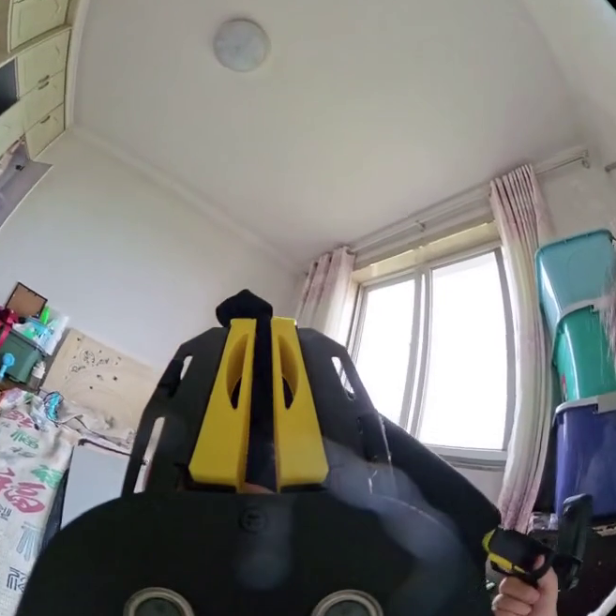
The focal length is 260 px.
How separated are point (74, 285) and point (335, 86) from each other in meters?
3.008

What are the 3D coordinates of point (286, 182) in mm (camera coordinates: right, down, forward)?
(-199, -1354, 2681)

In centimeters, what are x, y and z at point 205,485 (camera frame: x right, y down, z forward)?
(-2.5, 4.6, 5.5)

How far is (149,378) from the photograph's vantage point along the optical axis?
7.381 ft

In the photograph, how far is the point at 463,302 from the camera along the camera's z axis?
2363mm

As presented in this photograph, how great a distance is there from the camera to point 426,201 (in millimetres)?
2532

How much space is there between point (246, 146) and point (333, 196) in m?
1.053

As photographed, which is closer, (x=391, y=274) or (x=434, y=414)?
(x=434, y=414)

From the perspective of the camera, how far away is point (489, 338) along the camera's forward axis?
201.9 centimetres

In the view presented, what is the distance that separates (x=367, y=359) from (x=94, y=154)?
4.150 metres

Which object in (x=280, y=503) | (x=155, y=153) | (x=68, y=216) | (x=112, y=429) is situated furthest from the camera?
(x=155, y=153)

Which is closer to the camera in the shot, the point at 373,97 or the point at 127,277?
the point at 373,97

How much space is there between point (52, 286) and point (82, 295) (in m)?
0.353

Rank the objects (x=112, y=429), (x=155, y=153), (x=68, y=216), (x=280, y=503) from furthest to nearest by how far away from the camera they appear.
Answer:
(x=155, y=153), (x=68, y=216), (x=112, y=429), (x=280, y=503)

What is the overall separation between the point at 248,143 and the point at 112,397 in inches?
110.95

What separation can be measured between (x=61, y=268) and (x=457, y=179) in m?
3.994

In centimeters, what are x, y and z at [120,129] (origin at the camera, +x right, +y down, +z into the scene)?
(-209.1, -214.4, 216.7)

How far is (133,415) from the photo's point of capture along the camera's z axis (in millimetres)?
2002

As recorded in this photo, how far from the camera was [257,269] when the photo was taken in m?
3.397

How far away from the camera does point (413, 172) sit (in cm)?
228.3

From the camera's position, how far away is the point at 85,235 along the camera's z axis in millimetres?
2087

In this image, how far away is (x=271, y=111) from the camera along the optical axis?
2.009 m
